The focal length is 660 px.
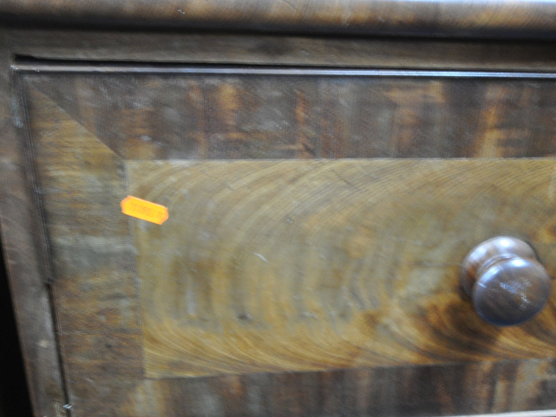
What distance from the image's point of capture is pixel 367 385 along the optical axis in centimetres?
39

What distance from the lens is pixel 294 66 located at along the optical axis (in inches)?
12.9

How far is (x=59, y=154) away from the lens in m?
0.34

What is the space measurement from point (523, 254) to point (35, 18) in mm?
266

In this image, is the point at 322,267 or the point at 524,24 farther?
the point at 322,267

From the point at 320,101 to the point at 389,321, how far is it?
5.2 inches

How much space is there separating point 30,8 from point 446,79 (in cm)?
19

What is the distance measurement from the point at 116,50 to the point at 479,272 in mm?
210

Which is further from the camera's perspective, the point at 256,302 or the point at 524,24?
the point at 256,302

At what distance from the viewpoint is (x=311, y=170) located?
34 centimetres

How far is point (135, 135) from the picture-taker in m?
0.33

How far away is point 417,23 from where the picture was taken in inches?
11.9

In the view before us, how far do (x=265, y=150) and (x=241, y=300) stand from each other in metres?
0.09

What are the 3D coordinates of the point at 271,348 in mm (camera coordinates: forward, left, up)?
(377, 3, -80)

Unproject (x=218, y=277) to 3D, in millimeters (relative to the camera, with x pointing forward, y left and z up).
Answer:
(360, 31, -37)

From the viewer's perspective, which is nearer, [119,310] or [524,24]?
[524,24]

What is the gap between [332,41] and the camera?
32 centimetres

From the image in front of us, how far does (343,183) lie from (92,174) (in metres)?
0.13

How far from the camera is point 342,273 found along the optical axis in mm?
360

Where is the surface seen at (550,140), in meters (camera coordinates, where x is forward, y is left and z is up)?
(0.34, -0.14, 0.04)

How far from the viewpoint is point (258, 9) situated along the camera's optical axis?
0.30m
